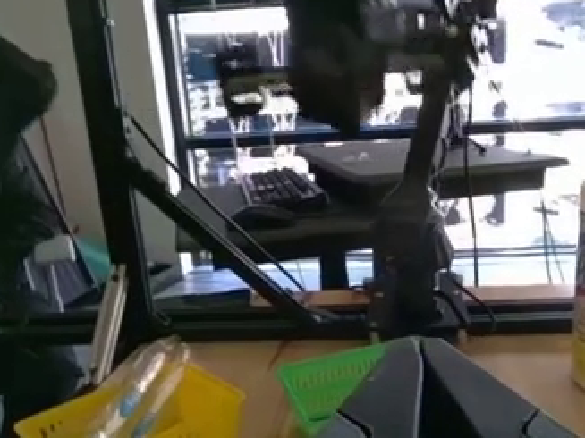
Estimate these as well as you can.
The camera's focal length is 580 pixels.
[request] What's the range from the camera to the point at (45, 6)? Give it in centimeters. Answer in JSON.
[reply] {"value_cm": 318.0}
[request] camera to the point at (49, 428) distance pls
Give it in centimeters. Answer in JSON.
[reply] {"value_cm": 49.6}
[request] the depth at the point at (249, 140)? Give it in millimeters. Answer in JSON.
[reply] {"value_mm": 3539}
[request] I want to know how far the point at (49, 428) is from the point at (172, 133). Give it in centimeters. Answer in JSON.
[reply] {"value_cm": 313.9}
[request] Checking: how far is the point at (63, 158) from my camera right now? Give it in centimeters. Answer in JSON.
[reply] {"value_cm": 330.0}
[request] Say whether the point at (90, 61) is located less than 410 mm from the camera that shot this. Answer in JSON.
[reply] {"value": false}
